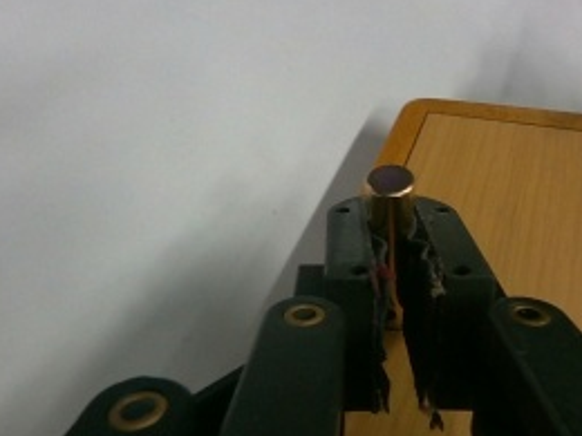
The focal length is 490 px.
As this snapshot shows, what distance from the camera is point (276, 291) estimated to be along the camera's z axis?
123mm

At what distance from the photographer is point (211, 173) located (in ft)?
0.429

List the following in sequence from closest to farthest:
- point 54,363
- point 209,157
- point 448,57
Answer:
point 54,363
point 209,157
point 448,57

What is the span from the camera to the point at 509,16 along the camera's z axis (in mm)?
259

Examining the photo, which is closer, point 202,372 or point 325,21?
point 202,372

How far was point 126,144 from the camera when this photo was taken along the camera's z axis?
12.4 cm

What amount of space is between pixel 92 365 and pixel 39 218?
0.033 metres

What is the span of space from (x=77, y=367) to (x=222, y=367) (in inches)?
1.14

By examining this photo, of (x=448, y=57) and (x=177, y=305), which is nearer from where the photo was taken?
(x=177, y=305)

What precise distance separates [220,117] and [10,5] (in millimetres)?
57

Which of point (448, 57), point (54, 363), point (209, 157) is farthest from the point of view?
point (448, 57)

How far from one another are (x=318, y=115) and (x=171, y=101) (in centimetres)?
4.7

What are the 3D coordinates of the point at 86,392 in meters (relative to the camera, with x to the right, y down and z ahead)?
(-0.039, 0.034, 0.097)

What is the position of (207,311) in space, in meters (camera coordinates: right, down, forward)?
(-0.019, 0.022, 0.114)

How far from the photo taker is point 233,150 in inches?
5.40

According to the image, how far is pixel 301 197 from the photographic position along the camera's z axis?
0.460 ft

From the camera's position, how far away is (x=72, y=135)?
0.119 m

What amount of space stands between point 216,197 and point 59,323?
0.152ft

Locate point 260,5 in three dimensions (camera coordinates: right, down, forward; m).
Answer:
(-0.010, -0.074, 0.170)

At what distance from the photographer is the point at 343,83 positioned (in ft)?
0.560

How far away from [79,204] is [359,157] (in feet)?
0.277

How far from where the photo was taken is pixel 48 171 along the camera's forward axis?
113mm
